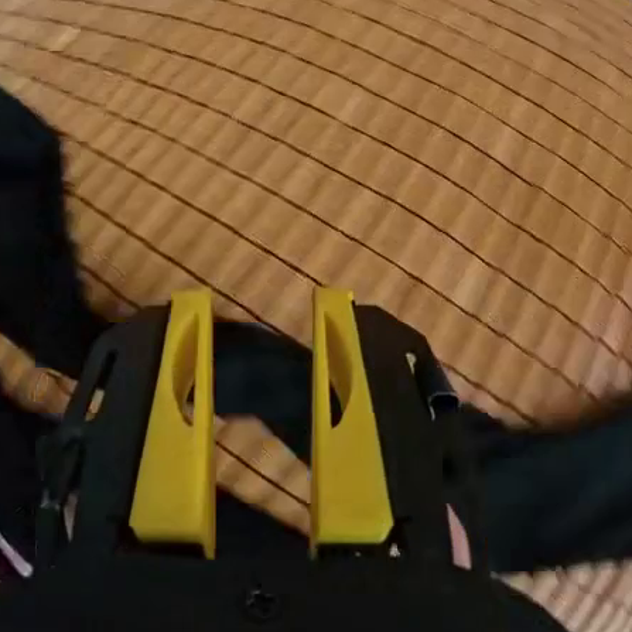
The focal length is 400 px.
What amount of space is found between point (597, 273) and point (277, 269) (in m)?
0.224

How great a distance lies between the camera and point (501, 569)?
8.25 inches

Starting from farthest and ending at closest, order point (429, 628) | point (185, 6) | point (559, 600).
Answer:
point (185, 6) > point (559, 600) > point (429, 628)

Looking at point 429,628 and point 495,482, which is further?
point 495,482

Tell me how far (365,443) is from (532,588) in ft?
0.787

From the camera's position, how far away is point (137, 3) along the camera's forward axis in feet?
0.973

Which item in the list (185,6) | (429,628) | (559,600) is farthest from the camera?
(185,6)

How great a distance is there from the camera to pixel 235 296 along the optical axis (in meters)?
0.240

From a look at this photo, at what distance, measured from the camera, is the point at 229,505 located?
21.5cm

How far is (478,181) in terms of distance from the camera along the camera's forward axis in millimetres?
257

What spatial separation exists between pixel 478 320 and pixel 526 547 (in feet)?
0.473

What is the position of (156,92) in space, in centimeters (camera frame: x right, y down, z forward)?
(-12.4, -17.9, 27.1)

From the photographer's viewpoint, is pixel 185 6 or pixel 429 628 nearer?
pixel 429 628

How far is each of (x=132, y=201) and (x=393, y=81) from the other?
21.7 cm

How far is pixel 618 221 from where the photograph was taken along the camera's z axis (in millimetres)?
254

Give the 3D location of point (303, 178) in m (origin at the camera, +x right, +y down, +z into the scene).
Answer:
(-0.007, -0.091, 0.255)

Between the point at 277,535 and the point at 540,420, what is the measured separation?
17.3 cm

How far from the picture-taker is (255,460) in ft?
0.715

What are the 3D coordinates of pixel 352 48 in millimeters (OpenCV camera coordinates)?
(35, -214, 280)

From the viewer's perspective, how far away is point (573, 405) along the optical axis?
22.9 cm

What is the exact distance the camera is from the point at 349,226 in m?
0.249

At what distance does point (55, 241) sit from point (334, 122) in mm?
220
